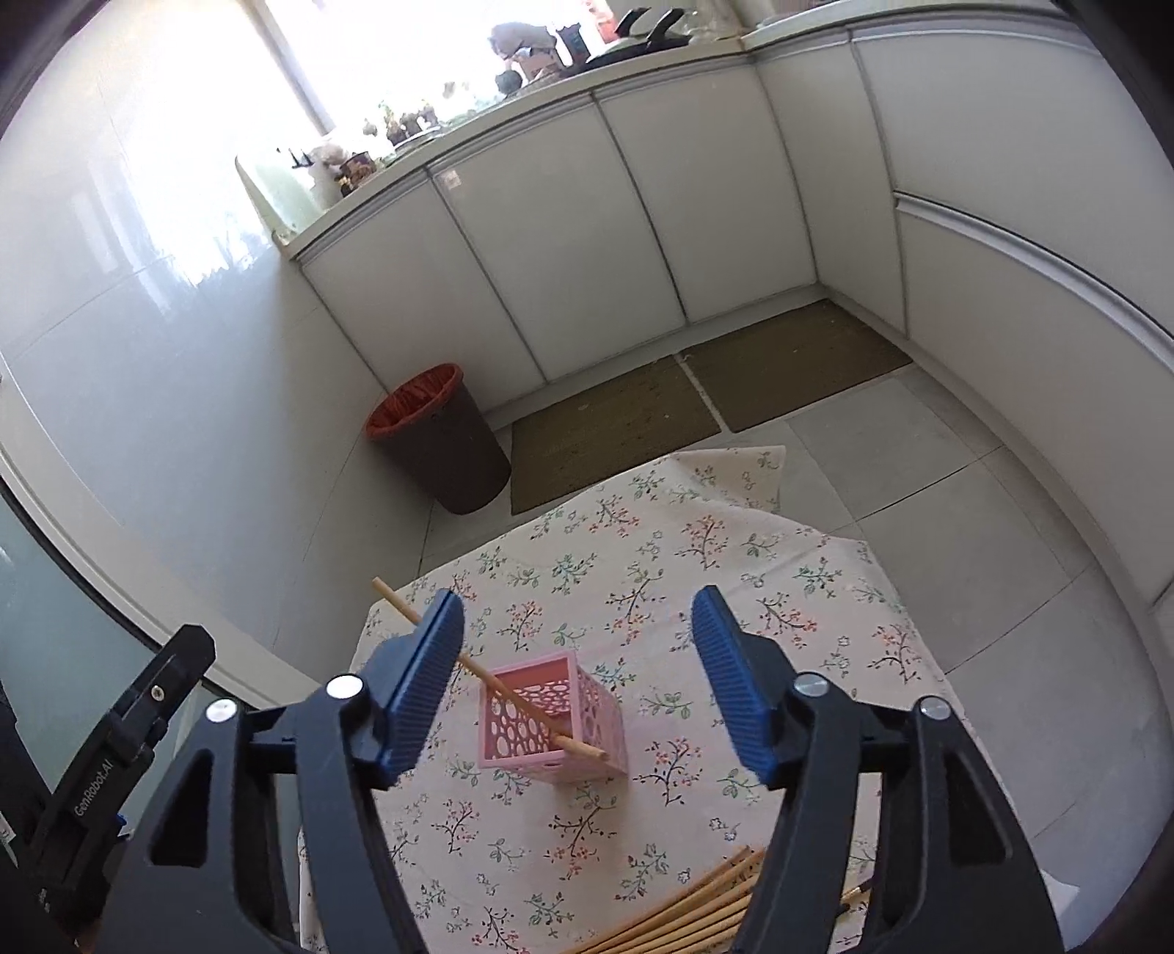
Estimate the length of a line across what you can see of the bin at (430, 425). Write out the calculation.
Actual size ≈ 21.6 cm
Opposite edges: (412, 475), (477, 409)
Size in pixels = √((477 − 412)² + (475 − 409)²) = 93 px
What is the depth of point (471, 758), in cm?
36.4
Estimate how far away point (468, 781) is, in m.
0.346
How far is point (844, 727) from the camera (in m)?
0.062
